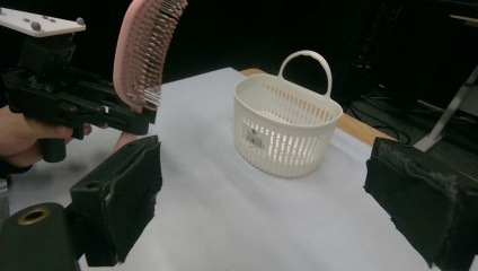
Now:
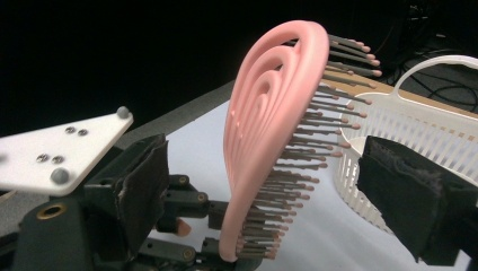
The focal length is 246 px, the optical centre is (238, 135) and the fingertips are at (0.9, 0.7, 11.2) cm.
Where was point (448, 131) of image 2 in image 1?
[306, 105]
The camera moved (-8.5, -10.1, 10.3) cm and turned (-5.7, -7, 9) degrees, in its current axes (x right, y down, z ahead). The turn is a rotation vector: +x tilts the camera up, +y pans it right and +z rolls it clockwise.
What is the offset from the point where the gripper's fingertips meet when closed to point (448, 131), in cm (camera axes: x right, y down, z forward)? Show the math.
Same point in image 1: (306, 105)
Lens distortion: small
Without the rotation = (306, 105) rotated by (5.7, 7, -9) degrees = (333, 65)
Parallax in x = 333 - 448 = -115 px
Pixels from centre = 333 - 238 = 95 px
Depth = (focal length * move right - pixels from centre * move ahead) / parallax = (246 * (-8.5) - 95 * 10.3) / (-115) = (-2091 - 978.5) / (-115) = -3069.5 / (-115) = 26.7 cm
Right of the camera ≈ 23.0 cm
Down from the camera ≈ -0.4 cm
Offset = (right, down, depth) - fingertips = (23.0, -0.4, 26.7) - (0.9, 0.7, 11.2) = (22.1, -1.1, 15.5) cm
Would the fingertips close on that exact spot? no
